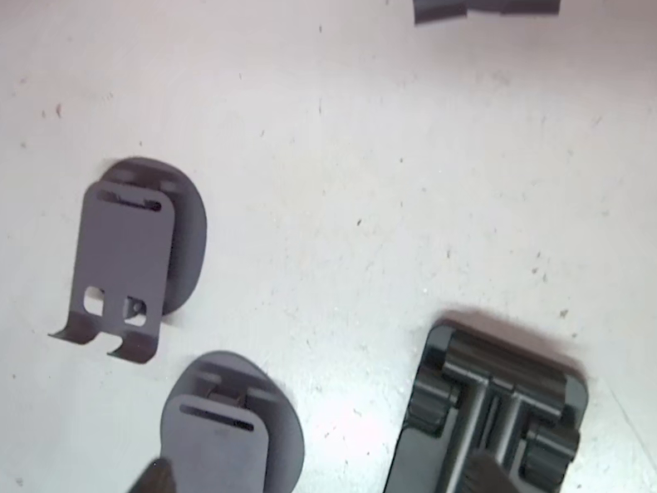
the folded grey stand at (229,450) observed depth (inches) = 12
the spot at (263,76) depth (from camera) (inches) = 12
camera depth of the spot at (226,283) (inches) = 12
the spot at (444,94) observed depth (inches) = 10
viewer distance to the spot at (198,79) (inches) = 12
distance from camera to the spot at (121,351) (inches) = 12
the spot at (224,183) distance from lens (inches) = 12
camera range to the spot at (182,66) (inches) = 12
